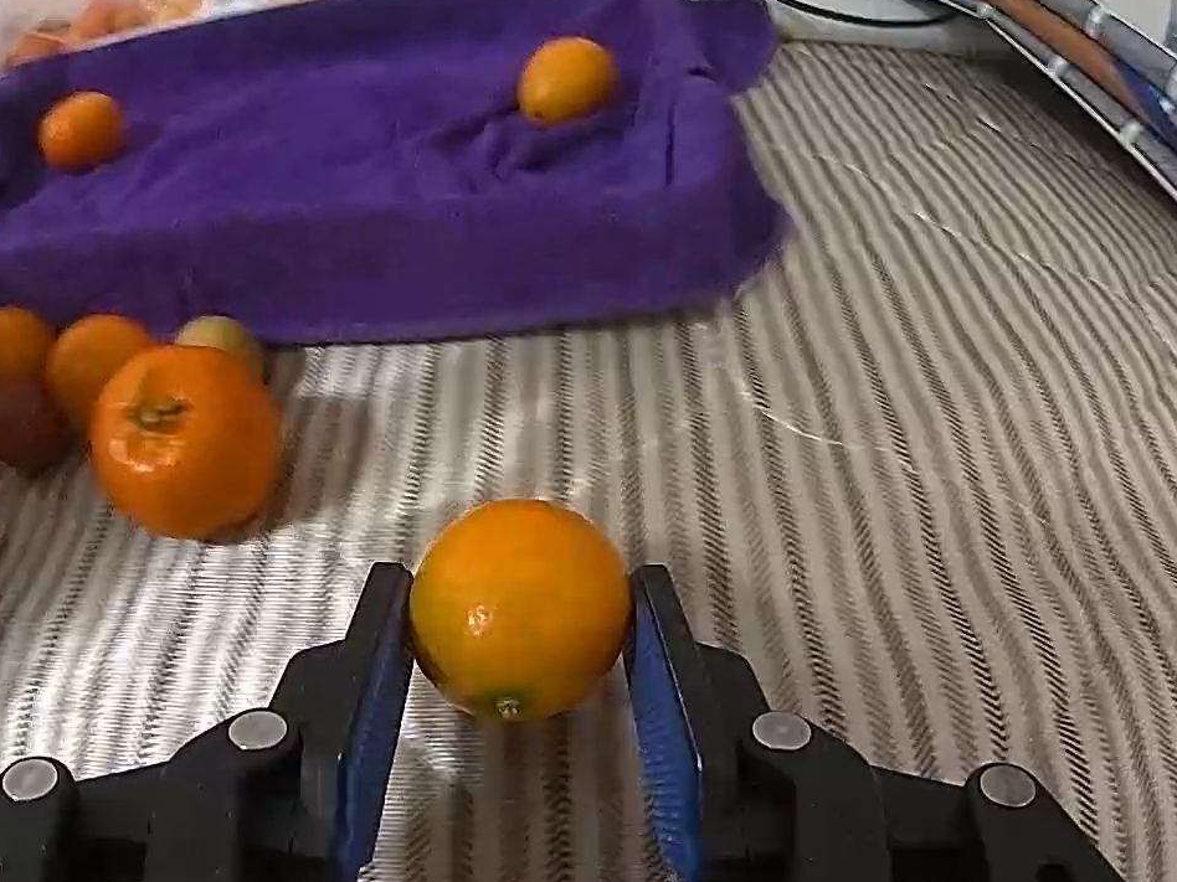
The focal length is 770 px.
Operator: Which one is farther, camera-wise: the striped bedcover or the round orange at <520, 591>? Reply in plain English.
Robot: The striped bedcover, by depth.
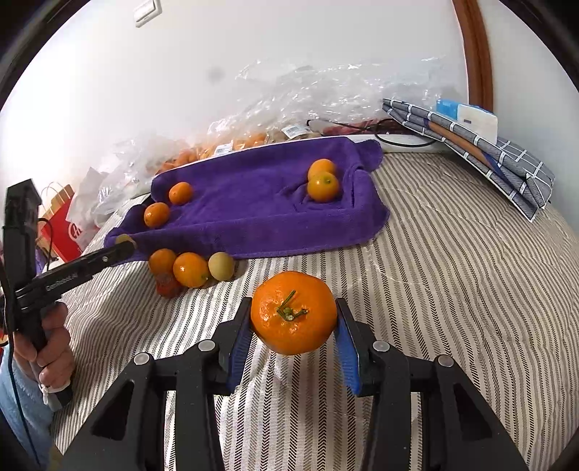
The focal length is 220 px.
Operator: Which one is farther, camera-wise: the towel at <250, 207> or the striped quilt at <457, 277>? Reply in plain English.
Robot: The towel, by depth.
